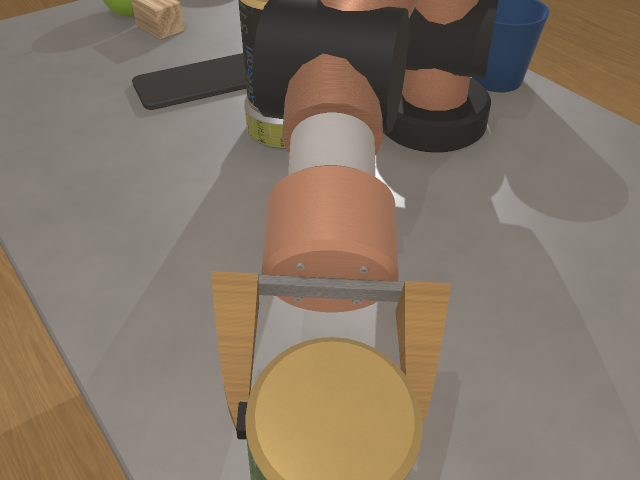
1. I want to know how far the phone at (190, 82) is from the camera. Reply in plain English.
I'd say 74.6 centimeters.
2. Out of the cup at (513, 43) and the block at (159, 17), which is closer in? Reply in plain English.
Pretty sure it's the cup.
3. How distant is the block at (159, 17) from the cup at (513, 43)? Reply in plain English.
It comes to 42.1 centimeters.
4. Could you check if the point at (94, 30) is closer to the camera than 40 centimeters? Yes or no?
no
